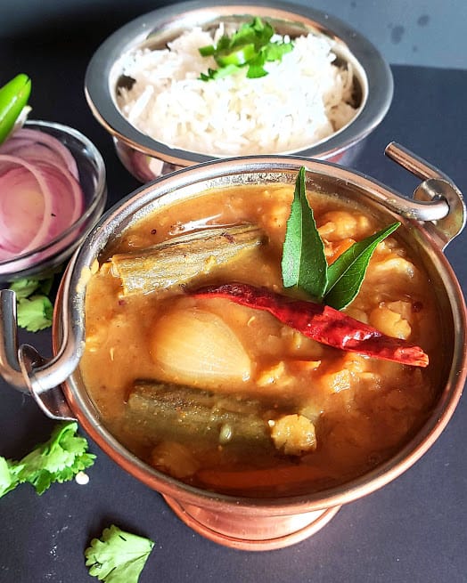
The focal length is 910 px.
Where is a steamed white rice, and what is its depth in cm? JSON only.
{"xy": [237, 99], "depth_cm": 43.1}
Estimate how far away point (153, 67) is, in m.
0.443
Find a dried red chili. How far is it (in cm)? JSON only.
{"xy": [321, 322], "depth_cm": 27.4}
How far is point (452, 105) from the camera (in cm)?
49.0
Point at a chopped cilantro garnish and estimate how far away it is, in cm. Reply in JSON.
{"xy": [245, 51], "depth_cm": 42.2}
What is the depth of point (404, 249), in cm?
30.1
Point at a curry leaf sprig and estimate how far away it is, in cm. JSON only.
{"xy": [314, 258], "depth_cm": 27.6}
